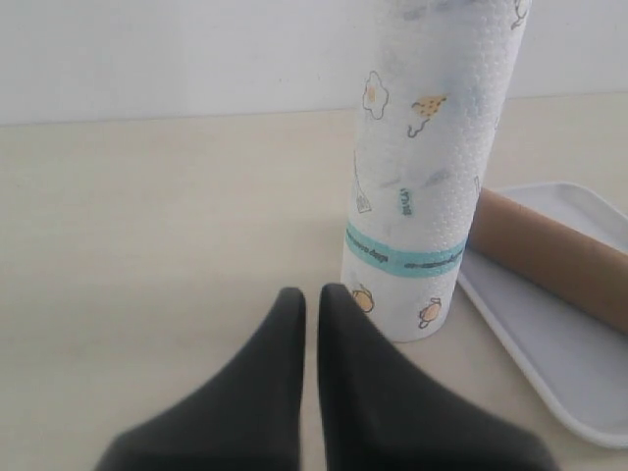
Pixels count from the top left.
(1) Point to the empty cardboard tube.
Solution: (x=545, y=256)
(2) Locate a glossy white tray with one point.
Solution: (x=550, y=363)
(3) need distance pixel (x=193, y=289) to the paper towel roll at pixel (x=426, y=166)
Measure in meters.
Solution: 0.211 m
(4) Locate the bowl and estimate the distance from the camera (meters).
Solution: no bowl in view
